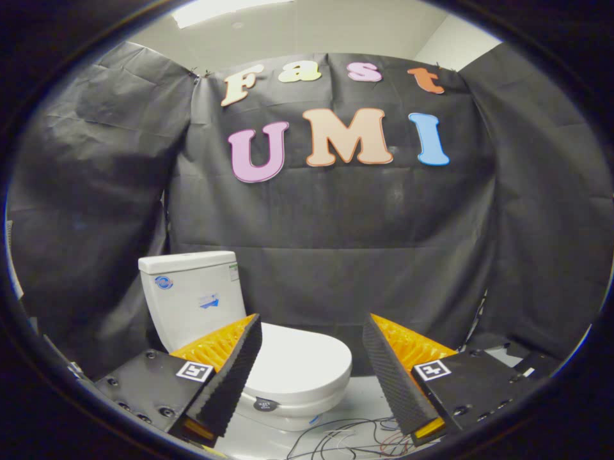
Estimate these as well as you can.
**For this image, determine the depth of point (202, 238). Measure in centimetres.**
Point (202, 238) appears at a camera distance of 91.5cm.

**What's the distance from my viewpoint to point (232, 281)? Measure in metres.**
Point (232, 281) is at a depth of 0.727m.

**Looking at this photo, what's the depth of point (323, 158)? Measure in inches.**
The estimated depth of point (323, 158) from the camera is 31.2in.

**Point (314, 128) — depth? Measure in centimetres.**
The z-distance from the camera to point (314, 128) is 78.2cm.

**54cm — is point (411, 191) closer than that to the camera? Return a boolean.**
False

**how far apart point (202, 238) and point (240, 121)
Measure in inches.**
Straight-line distance, point (202, 238) to point (240, 121): 27.2in.

